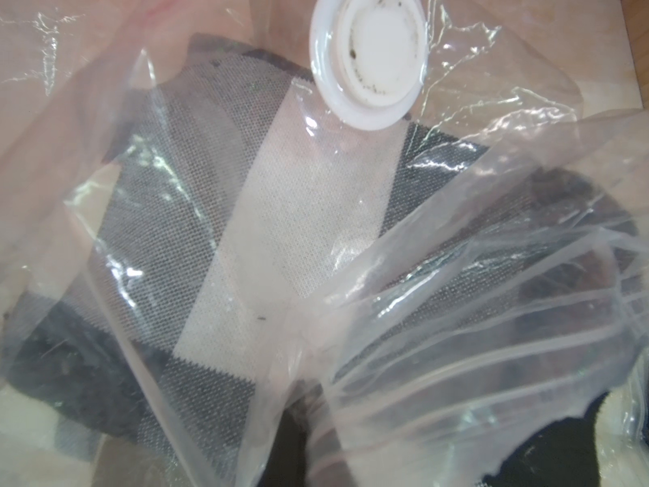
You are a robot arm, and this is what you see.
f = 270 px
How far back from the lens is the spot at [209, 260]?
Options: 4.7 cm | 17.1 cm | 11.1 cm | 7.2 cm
11.1 cm

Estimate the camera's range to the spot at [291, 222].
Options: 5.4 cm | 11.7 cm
11.7 cm

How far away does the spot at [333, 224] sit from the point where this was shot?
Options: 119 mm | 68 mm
119 mm

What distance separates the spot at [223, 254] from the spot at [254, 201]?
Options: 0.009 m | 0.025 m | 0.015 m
0.025 m

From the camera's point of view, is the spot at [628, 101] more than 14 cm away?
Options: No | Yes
Yes

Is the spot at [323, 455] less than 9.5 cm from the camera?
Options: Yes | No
Yes

